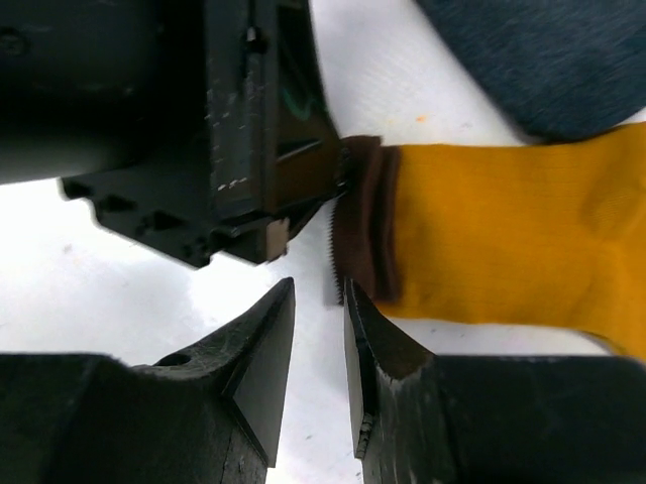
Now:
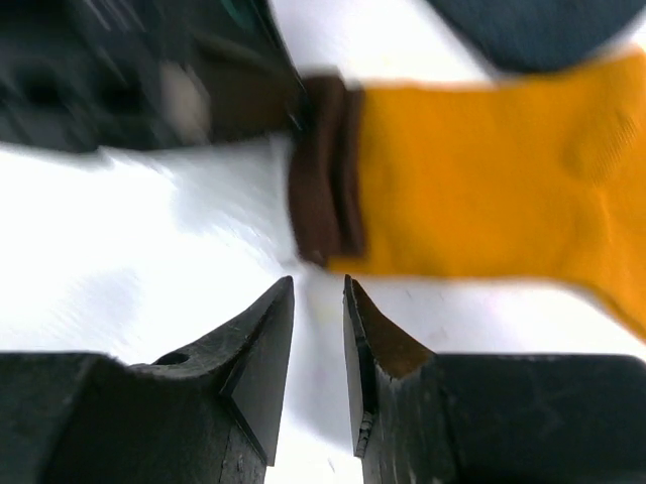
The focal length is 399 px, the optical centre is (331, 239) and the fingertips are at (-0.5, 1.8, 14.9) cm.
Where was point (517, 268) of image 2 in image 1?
[535, 317]
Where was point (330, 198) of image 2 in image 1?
[368, 249]
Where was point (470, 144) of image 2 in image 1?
[496, 202]
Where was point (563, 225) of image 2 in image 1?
[580, 279]
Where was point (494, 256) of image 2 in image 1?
[514, 305]
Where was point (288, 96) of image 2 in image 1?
[337, 167]
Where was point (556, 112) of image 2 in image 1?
[576, 175]
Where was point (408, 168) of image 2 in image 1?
[438, 223]
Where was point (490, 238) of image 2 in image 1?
[511, 289]
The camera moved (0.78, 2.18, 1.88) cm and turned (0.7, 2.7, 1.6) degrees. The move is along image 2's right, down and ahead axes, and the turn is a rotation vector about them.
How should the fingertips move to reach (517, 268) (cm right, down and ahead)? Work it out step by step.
Match in image 1: (535, 317)
Lens distortion: small
Corrected for the turn = (535, 317) rotated by (-0.7, -2.7, -1.6) degrees = (514, 315)
Shift in y = 315 - 268 = 47 px
Pixels from centre = 315 - 239 = 76 px
Depth = (focal length * move down - pixels from centre * move ahead) / shift = (399 * 2.18 - 76 * 1.88) / 47 = (869.82 - 142.88) / 47 = 726.94 / 47 = 15.5 cm
Right of the camera = (x - centre x) * depth / focal length = (517 - 331) * 15.5 / 399 = 7.2 cm
Down from the camera = (y - centre y) * depth / focal length = (268 - 239) * 15.5 / 399 = 1.1 cm
Offset = (right, down, depth) - fingertips = (7.2, 1.1, 15.5) - (-0.5, 1.8, 14.9) = (7.7, -0.7, 0.6) cm
If I closed now, would that point be between the fingertips? no
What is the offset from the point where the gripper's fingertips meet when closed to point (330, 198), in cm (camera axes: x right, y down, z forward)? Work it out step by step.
Match in image 1: (368, 249)
Lens distortion: small
Corrected for the turn = (368, 249) rotated by (-0.7, -2.7, -1.6) degrees = (349, 253)
Shift in y = 253 - 198 = 55 px
Pixels from centre = 253 - 239 = 14 px
Depth = (focal length * move down - pixels from centre * move ahead) / shift = (399 * 2.18 - 14 * 1.88) / 55 = (869.82 - 26.32) / 55 = 843.5 / 55 = 15.3 cm
Right of the camera = (x - centre x) * depth / focal length = (330 - 331) * 15.3 / 399 = 0.0 cm
Down from the camera = (y - centre y) * depth / focal length = (198 - 239) * 15.3 / 399 = -1.6 cm
Offset = (right, down, depth) - fingertips = (0.0, -1.6, 15.3) - (-0.5, 1.8, 14.9) = (0.5, -3.4, 0.4) cm
If I closed now, would that point be between the fingertips? no
